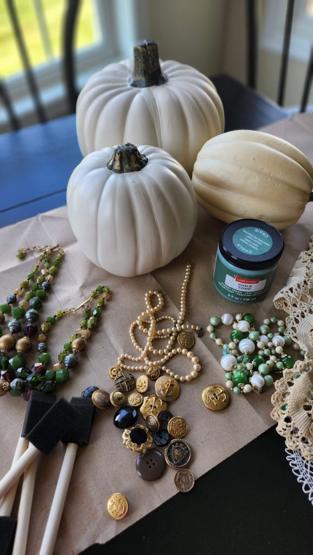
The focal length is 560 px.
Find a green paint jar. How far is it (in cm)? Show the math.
Position in the image: (247, 260)
Edges: (232, 301), (260, 220)
Size in the image = √((260 - 232)² + (301 - 220)²) = 86 px
Physical size ≈ 9.4 cm
Depth = focal length × physical size / size in the image = 560 × 9.4 / 86 = 61.2 cm
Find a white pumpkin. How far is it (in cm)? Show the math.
Position in the image: (149, 107)
Edges: (77, 103), (223, 111)
Size in the image = √((223 - 77)² + (111 - 103)²) = 146 px
Physical size ≈ 18.3 cm
Depth = focal length × physical size / size in the image = 560 × 18.3 / 146 = 70.2 cm
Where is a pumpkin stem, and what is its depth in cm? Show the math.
Position in the image: (147, 65)
Edges: (146, 40), (147, 86)
Size in the image = √((147 - 146)² + (86 - 40)²) = 46 px
Physical size ≈ 5.7 cm
Depth = focal length × physical size / size in the image = 560 × 5.7 / 46 = 69.4 cm
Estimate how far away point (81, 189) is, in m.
0.62
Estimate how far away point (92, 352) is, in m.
0.62
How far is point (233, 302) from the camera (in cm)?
65.7
